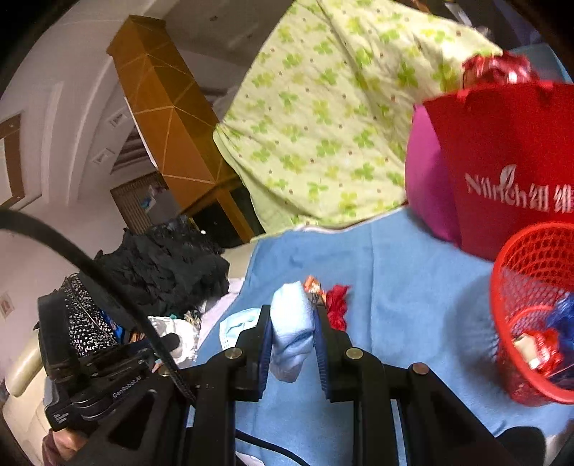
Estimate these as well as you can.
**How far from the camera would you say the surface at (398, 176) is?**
around 0.838 m

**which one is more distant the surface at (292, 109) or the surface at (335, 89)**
the surface at (292, 109)

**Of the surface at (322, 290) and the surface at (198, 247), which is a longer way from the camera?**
the surface at (198, 247)

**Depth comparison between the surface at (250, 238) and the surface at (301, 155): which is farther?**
the surface at (250, 238)

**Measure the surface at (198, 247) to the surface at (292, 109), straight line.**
around 0.853 m

